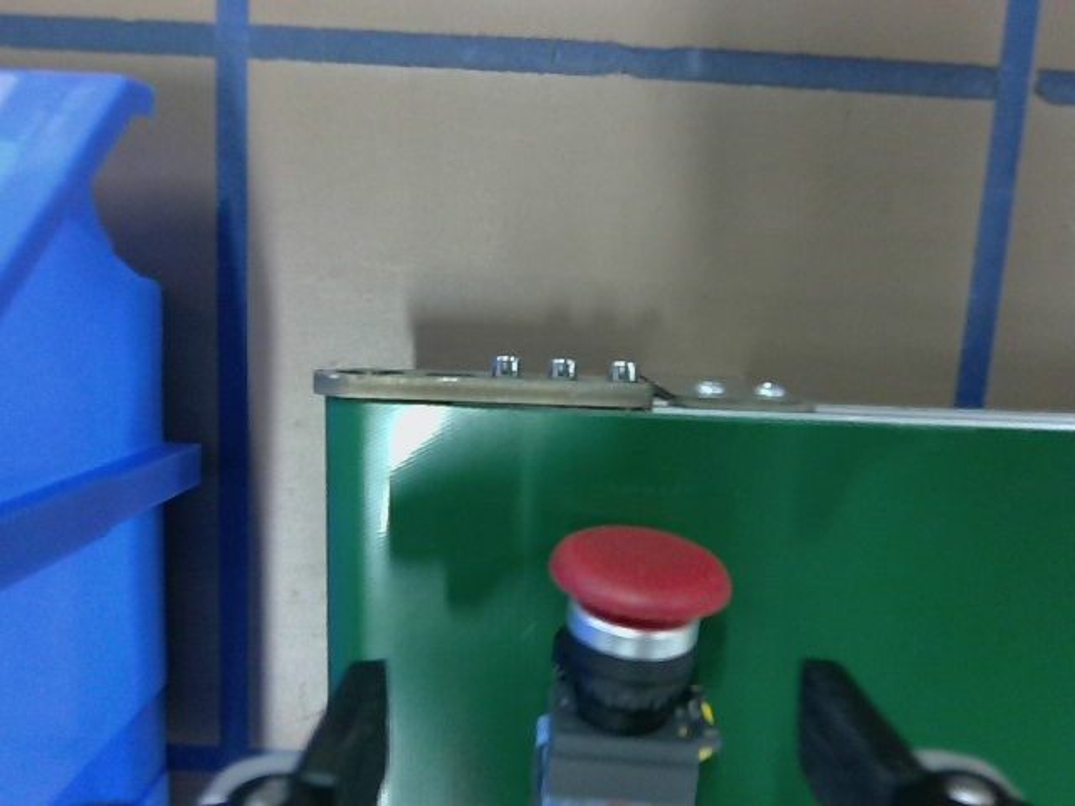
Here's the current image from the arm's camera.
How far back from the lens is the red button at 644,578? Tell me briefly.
19.0 centimeters or so.
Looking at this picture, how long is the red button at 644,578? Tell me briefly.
4.6 centimeters.
